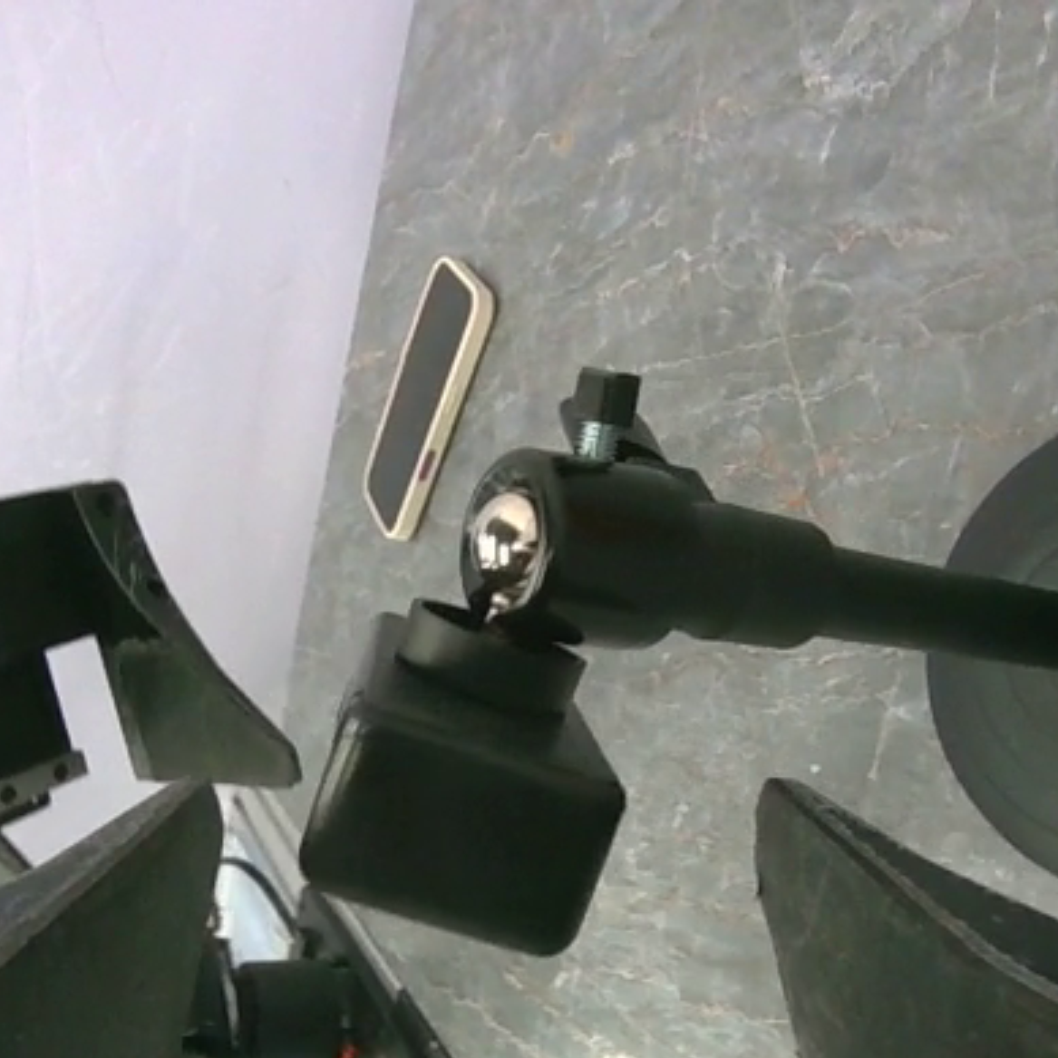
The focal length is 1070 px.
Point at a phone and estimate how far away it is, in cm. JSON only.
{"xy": [428, 395], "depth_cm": 58.6}
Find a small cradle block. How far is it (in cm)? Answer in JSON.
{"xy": [455, 776], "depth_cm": 12.6}
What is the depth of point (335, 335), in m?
0.81
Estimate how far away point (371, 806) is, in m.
0.13
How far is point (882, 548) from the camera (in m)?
0.31
